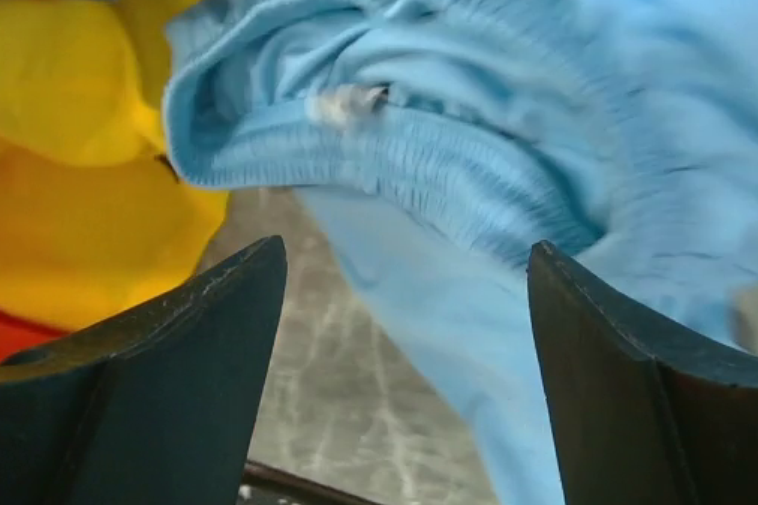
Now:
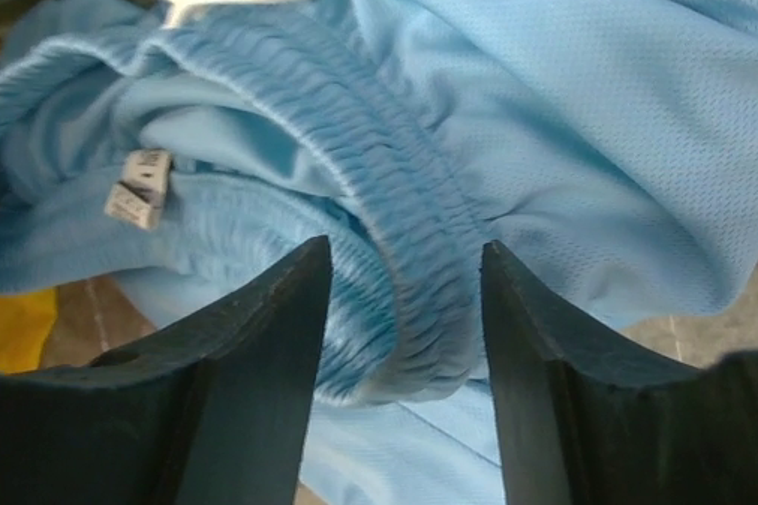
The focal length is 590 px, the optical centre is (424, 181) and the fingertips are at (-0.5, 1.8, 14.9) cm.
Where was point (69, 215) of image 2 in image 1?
[273, 132]
